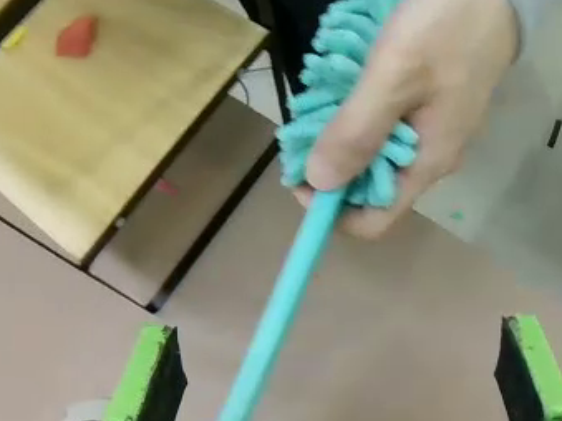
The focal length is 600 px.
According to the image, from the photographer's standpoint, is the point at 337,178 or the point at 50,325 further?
the point at 50,325

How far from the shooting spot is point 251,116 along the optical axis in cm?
55.3

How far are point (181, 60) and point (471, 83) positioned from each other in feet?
0.710

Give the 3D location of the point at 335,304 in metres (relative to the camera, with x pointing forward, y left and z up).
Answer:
(0.493, -0.045, -0.079)

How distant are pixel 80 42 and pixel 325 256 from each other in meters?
0.264

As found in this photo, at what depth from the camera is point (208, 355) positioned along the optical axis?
0.489m

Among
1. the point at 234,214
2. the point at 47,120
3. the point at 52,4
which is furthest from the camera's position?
the point at 234,214

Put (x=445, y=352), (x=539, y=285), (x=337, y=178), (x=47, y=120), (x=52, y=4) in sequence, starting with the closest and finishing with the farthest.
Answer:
(x=337, y=178) → (x=47, y=120) → (x=52, y=4) → (x=445, y=352) → (x=539, y=285)

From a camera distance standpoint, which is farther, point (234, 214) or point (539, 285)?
point (539, 285)

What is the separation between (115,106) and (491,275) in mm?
333

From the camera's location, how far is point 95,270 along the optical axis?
520 millimetres

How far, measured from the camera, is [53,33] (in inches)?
16.16

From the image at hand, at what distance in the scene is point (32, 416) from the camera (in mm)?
482

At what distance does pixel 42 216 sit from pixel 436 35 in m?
0.267

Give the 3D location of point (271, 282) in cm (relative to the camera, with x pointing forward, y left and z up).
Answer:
(50.4, 0.9, -6.1)

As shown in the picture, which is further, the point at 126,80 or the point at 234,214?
the point at 234,214

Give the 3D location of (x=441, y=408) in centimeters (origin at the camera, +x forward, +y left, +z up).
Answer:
(45.9, -12.9, -16.4)

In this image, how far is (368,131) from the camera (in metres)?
0.231

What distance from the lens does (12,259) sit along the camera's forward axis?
530mm

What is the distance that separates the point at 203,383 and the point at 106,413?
393 millimetres

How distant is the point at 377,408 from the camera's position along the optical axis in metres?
0.464

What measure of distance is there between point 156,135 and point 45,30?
0.135m

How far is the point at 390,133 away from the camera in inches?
9.39
